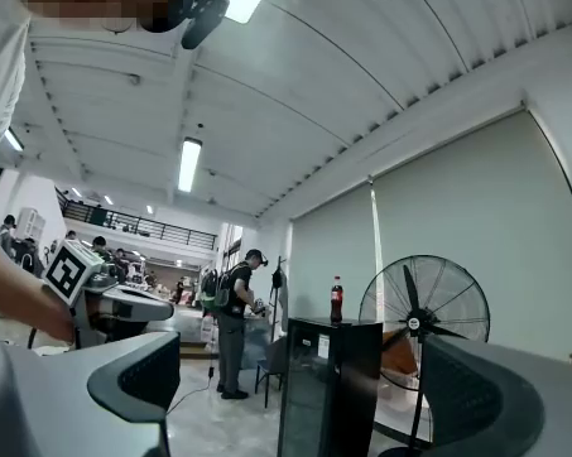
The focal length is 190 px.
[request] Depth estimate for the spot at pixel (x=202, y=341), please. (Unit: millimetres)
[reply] 2931 mm
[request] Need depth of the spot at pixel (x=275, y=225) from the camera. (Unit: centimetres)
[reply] 371.0 cm
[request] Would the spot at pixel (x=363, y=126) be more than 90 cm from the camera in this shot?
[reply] yes
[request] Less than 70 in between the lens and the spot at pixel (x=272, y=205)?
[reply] no
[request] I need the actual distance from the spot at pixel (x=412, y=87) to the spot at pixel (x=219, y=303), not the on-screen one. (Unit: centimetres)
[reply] 267.2 cm
